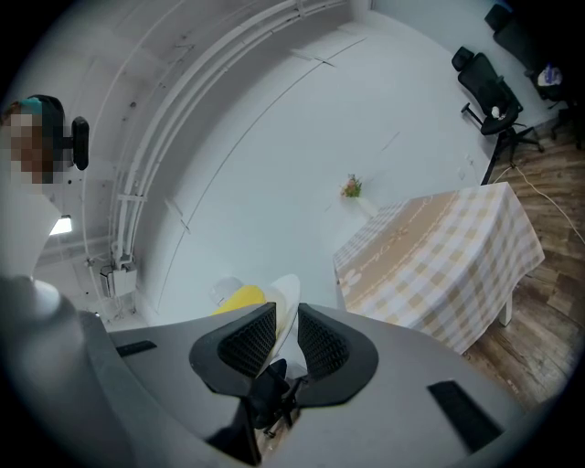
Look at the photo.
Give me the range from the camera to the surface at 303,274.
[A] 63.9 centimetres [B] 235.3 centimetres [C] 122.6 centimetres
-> [C] 122.6 centimetres
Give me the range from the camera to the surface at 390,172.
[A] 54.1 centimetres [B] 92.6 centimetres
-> [B] 92.6 centimetres
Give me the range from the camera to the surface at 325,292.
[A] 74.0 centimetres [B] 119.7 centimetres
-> [B] 119.7 centimetres
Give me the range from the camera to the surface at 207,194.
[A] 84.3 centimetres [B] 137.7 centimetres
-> [B] 137.7 centimetres
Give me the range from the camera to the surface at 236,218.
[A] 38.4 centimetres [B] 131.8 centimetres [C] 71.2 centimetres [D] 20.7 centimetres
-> [B] 131.8 centimetres
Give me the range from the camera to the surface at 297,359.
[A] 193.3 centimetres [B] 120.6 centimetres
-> [B] 120.6 centimetres
